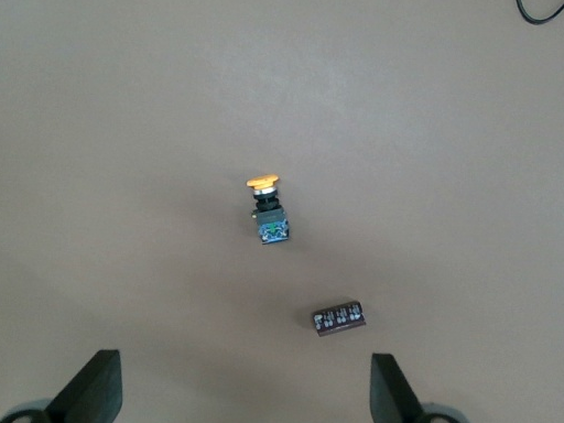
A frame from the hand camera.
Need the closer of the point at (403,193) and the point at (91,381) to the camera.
point at (91,381)
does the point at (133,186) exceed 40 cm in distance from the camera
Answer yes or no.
Yes
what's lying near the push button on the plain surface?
a small dark block with white markings is lying near it.
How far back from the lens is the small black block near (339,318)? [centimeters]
53.6
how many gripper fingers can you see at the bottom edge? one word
two
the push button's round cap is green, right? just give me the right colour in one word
yellow
